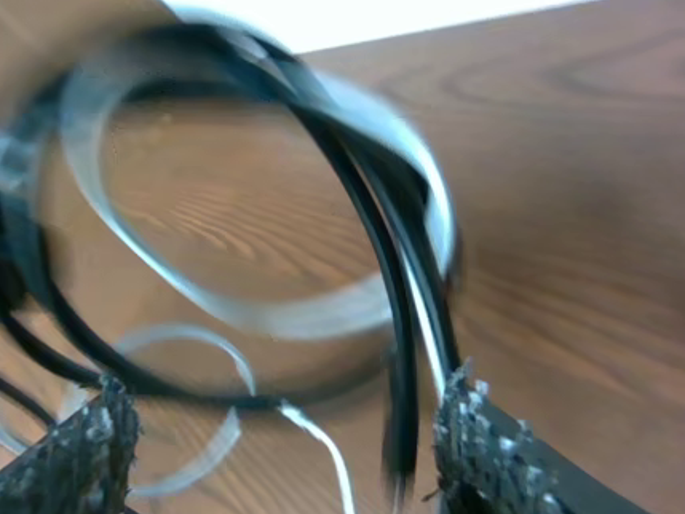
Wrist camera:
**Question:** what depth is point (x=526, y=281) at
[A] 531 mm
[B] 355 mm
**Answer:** [B]

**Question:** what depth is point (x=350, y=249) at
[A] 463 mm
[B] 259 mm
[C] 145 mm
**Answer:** [A]

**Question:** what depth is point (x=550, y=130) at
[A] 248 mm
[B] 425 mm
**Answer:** [B]

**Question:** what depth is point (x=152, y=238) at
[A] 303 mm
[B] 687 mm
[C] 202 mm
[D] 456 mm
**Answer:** [B]

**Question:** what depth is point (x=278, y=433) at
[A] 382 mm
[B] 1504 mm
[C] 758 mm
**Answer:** [A]

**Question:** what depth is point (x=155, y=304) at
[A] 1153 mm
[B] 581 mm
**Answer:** [B]

